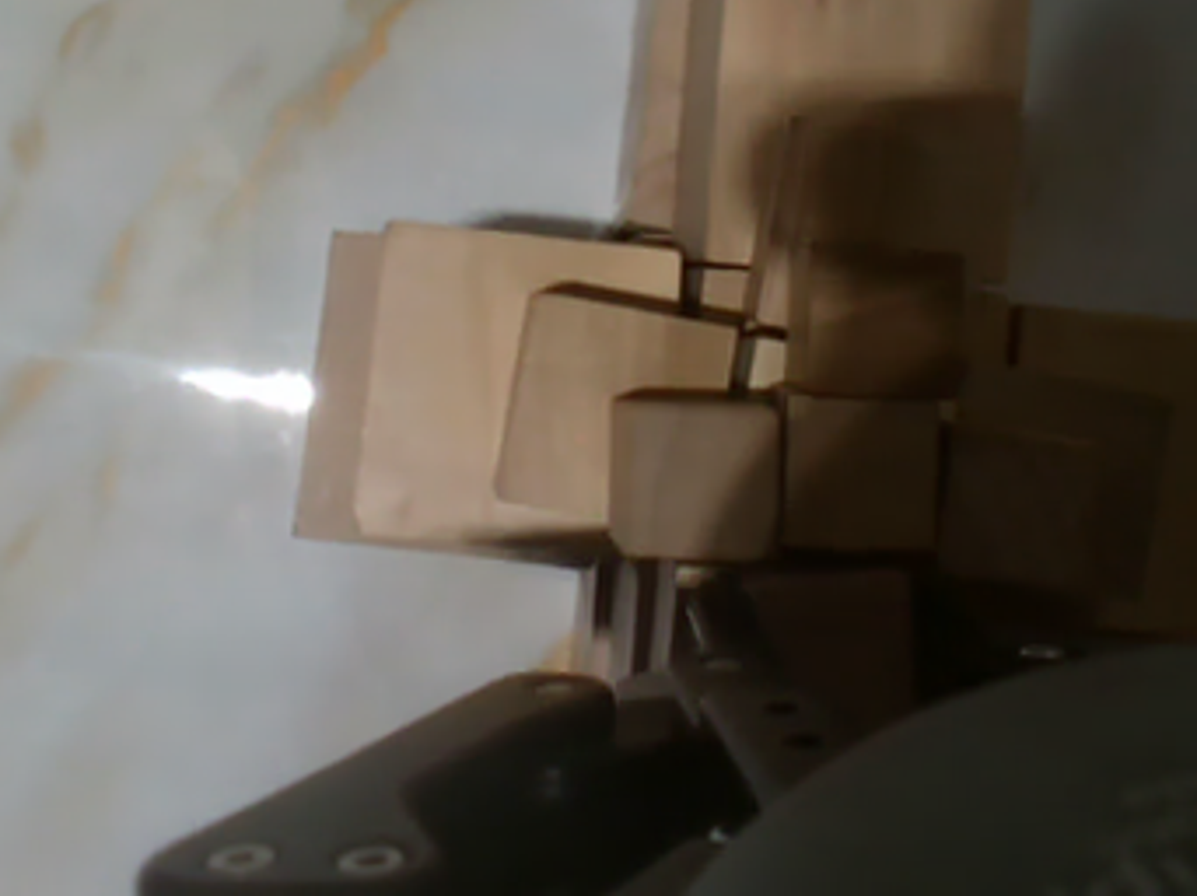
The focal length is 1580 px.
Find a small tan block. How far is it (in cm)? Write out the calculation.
Pixel: (698, 439)
Edges: (614, 477), (778, 477)
Span in pixels = 778 - 614 = 164 px
Actual span: about 2.1 cm
Distance from the camera = focal length * actual span / span in pixels = 1580 * 2.1 / 164 = 20.2 cm
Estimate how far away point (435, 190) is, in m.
0.358
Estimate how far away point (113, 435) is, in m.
0.355
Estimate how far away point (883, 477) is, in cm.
20.4
